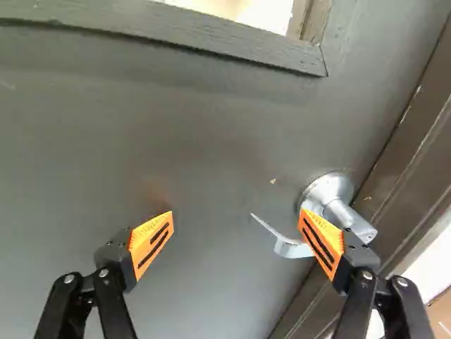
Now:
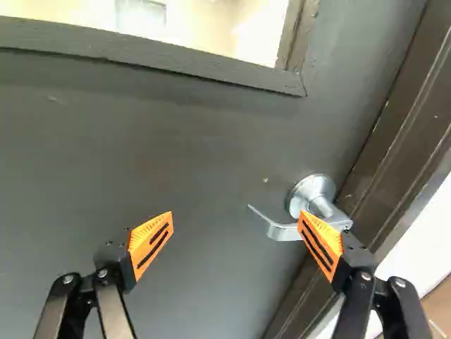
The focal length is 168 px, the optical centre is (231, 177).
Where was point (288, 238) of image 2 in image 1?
[299, 255]
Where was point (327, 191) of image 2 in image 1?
[344, 193]
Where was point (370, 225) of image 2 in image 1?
[393, 233]
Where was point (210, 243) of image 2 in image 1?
[207, 253]
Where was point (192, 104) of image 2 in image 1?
[180, 84]
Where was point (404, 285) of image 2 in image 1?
on the gripper
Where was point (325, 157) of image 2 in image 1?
[344, 154]
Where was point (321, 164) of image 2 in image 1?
[338, 161]
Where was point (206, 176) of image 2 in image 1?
[200, 177]
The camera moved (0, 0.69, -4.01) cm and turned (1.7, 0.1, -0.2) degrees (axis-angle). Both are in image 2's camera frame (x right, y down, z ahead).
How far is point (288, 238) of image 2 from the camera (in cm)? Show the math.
Same point in image 1: (299, 255)
Lens distortion: small
Corrected for the turn = (299, 255) rotated by (-1.7, -0.1, 0.2) degrees = (299, 261)
Disparity in y = 261 - 238 = 23 px
Pixels from centre = 261 - 177 = 84 px
Depth = (focal length × move down - pixels from centre × move ahead) / disparity = (168 × 0.69 - 84 × (-4.01)) / 23 = (115.92 - (-336.84)) / 23 = 452.76 / 23 = 19.7 cm
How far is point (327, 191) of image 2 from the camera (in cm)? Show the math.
Same point in image 1: (344, 193)
Lens distortion: small
Corrected for the turn = (344, 193) rotated by (-1.7, -0.1, 0.2) degrees = (344, 198)
Disparity in x = 344 - 327 = 17 px
Pixels from centre = 344 - 231 = 113 px
Depth = (focal length × move right - pixels from centre × move ahead) / disparity = (168 × 0 - 113 × (-4.01)) / 17 = (0 - (-453.13)) / 17 = 453.13 / 17 = 26.7 cm
